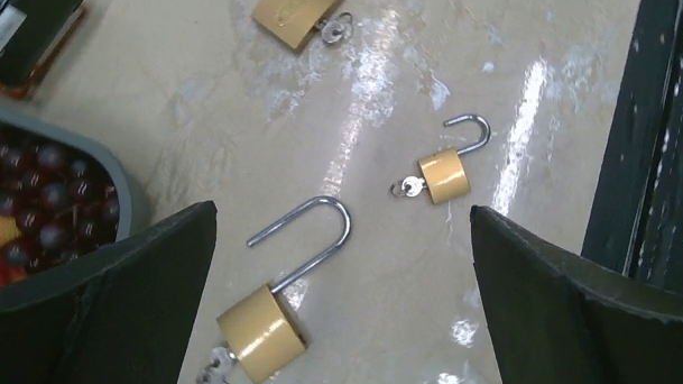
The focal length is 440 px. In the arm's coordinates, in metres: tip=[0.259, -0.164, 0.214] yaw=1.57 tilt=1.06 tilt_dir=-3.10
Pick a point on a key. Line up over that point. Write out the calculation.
Key: at (210, 382)
Spot straight below the gripper: (371, 232)
Offset right in the picture ≈ -0.120 m
Offset up in the picture ≈ -0.110 m
Picture right, in the arm's axes = (cos(yaw), sin(yaw)) = (cos(1.57), sin(1.57)) = (0.001, 1.000)
Picture up, in the arm's axes = (-sin(yaw), cos(yaw)) = (-1.000, 0.001)
Move = offset right × picture right + offset up × picture up = -0.120 × (0.001, 1.000) + (-0.110) × (-1.000, 0.001) = (0.110, -0.120) m
New position = tip + move = (0.259, -0.164) + (0.110, -0.120) = (0.369, -0.284) m
Length of the move = √(0.110² + (-0.120)²) = 0.163 m
Lined up before the move (within 0.02 m)? 0.163 ≥ 0.02, so no
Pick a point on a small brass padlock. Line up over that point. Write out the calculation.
Small brass padlock: at (446, 183)
Spot straight below the gripper: (371, 232)
Offset right in the picture ≈ 0.058 m
Offset up in the picture ≈ 0.035 m
Picture right, in the arm's axes = (cos(yaw), sin(yaw)) = (cos(1.57), sin(1.57)) = (0.001, 1.000)
Picture up, in the arm's axes = (-sin(yaw), cos(yaw)) = (-1.000, 0.001)
Move = offset right × picture right + offset up × picture up = 0.058 × (0.001, 1.000) + 0.035 × (-1.000, 0.001) = (-0.035, 0.058) m
New position = tip + move = (0.259, -0.164) + (-0.035, 0.058) = (0.224, -0.106) m
Length of the move = √((-0.035)² + 0.058²) = 0.068 m
Lined up before the move (within 0.02 m)? 0.068 ≥ 0.02, so no
